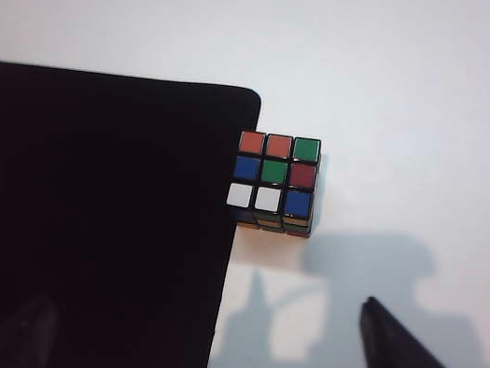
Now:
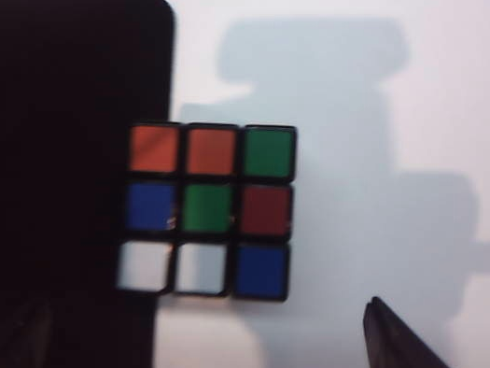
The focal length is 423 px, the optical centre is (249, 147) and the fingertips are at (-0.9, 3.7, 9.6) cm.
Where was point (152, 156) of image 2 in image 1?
[250, 145]
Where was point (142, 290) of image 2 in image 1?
[238, 206]
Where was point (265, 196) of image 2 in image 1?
[303, 169]
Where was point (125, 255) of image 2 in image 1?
[232, 189]
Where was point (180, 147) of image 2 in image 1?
[264, 143]
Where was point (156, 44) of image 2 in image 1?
[249, 112]
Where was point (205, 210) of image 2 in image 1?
[272, 172]
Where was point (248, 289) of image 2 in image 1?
[290, 212]
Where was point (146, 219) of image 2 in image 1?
[243, 173]
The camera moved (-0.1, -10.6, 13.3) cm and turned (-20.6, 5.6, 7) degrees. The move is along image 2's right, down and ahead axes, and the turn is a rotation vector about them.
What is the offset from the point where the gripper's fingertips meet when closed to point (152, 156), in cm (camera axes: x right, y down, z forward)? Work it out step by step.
Same point in image 1: (250, 145)
Lens distortion: small
With the camera's turn undone = (250, 145) rotated by (20.6, -5.6, -7) degrees = (197, -12)
Disparity in y = -12 - 156 = -168 px
Pixels from centre = -12 - 147 = -159 px
Depth = (focal length * move down - pixels from centre * move ahead) / disparity = (423 * (-10.6) - (-159) * 13.3) / (-168) = (-4483.8 - (-2114.7)) / (-168) = -2369.1 / (-168) = 14.1 cm
Right of the camera = (x - centre x) * depth / focal length = (152 - 249) * 14.1 / 423 = -3.2 cm
Down from the camera = (y - centre y) * depth / focal length = (156 - 147) * 14.1 / 423 = 0.3 cm
From the fingertips = (right, down, depth) - fingertips = (-3.2, 0.3, 14.1) - (-0.9, 3.7, 9.6) = (-2.3, -3.4, 4.5) cm
If I closed now, would that point be between the fingertips? no
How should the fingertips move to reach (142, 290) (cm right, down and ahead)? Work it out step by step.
Same point in image 1: (238, 206)
Lens distortion: small
With the camera's turn undone = (238, 206) rotated by (20.6, -5.6, -7) degrees = (194, 56)
Disparity in y = 56 - 290 = -234 px
Pixels from centre = 56 - 147 = -91 px
Depth = (focal length * move down - pixels from centre * move ahead) / disparity = (423 * (-10.6) - (-91) * 13.3) / (-234) = (-4483.8 - (-1210.3)) / (-234) = -3273.5 / (-234) = 14.0 cm
Right of the camera = (x - centre x) * depth / focal length = (142 - 249) * 14.0 / 423 = -3.5 cm
Down from the camera = (y - centre y) * depth / focal length = (290 - 147) * 14.0 / 423 = 4.7 cm
From the fingertips = (right, down, depth) - fingertips = (-3.5, 4.7, 14.0) - (-0.9, 3.7, 9.6) = (-2.6, 1.0, 4.4) cm
If I closed now, would that point be between the fingertips? no
